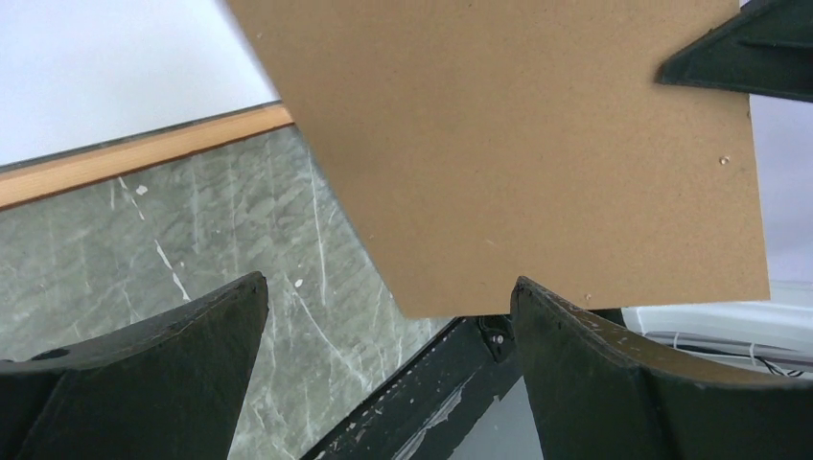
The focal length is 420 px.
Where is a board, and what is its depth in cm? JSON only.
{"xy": [537, 144], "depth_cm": 27.8}
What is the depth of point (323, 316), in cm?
38.1
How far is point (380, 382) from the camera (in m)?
0.413
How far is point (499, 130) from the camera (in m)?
0.285
